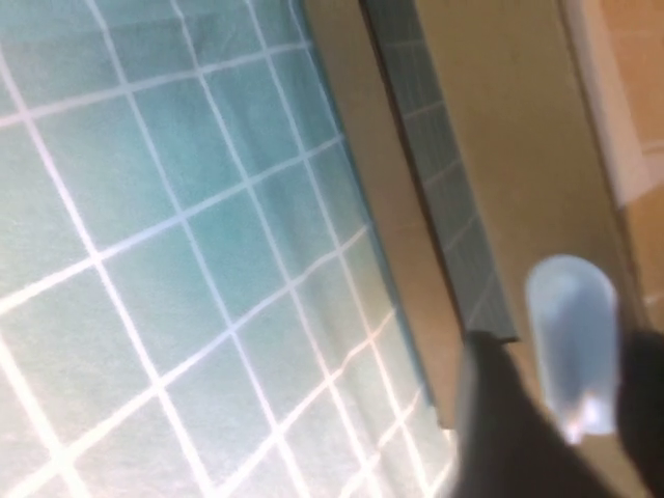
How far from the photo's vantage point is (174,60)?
0.249 m

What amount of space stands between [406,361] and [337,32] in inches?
6.87

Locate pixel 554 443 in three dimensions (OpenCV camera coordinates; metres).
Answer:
(0.026, 0.021, 0.072)

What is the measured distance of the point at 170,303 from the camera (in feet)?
0.755

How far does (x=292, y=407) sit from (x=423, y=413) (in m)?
0.108

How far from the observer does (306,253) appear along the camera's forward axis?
29.3 centimetres

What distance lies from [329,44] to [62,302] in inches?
7.12

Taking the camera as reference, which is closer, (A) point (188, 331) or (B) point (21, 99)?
(B) point (21, 99)

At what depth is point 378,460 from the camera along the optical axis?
0.310 meters

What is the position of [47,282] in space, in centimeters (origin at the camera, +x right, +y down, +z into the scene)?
(-8.6, 0.8, 19.6)

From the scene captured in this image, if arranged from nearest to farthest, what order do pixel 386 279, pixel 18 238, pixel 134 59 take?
pixel 18 238
pixel 134 59
pixel 386 279

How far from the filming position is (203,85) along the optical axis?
0.259 m

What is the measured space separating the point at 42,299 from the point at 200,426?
0.246 feet

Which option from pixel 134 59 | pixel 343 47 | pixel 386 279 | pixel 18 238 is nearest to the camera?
pixel 18 238

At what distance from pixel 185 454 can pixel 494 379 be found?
16.2 centimetres

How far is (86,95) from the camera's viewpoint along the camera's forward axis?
0.709ft

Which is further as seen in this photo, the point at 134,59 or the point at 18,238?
the point at 134,59

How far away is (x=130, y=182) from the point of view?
22.4 cm

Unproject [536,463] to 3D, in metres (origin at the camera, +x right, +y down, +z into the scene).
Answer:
(0.022, 0.022, 0.066)

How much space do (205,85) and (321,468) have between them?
172mm

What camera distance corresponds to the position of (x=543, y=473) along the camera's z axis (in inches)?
2.49

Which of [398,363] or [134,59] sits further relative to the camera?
[398,363]

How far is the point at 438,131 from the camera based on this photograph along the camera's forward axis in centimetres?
29.5
